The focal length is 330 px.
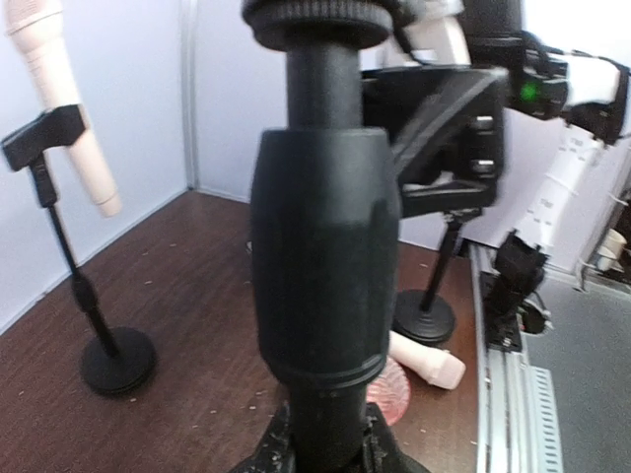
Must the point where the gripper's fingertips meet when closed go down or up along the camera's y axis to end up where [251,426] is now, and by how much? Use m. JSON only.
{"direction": "down", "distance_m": 0.151}

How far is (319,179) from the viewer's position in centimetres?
4.4

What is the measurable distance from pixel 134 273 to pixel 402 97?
1.767 feet

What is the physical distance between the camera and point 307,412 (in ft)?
0.201

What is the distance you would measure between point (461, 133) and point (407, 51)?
0.197 ft

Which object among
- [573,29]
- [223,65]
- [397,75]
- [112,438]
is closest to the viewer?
[397,75]

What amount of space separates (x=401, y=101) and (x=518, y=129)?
55.8cm

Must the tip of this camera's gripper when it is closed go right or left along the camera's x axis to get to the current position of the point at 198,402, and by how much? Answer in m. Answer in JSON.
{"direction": "left", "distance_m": 0.151}

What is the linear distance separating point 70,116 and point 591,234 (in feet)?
2.996

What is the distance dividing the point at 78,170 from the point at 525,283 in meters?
0.584

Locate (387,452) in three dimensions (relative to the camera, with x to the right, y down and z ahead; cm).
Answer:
(1.5, 4.7, 6.5)

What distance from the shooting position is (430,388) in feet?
1.298

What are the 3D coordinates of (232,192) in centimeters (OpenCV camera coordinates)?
(-24.3, -14.1, 84.4)

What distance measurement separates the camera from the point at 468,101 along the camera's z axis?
0.372 feet

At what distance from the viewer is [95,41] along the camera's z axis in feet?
1.403

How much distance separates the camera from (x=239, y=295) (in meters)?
0.511

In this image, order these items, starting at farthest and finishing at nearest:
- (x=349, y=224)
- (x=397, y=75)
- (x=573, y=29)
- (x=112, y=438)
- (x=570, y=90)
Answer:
1. (x=573, y=29)
2. (x=112, y=438)
3. (x=570, y=90)
4. (x=397, y=75)
5. (x=349, y=224)

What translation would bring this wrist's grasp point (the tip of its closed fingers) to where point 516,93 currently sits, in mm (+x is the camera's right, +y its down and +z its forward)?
(148, -172, 118)

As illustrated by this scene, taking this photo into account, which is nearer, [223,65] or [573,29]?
[573,29]

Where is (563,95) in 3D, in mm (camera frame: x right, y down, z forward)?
(189, -120, 197)

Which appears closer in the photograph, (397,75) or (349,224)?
(349,224)

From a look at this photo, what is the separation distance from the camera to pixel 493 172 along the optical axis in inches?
5.45

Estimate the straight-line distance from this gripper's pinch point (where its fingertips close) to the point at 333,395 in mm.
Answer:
43

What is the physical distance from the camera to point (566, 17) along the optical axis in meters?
0.400

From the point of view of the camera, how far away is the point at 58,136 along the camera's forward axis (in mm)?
204

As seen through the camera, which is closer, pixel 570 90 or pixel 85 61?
pixel 570 90

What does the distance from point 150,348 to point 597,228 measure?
88.8cm
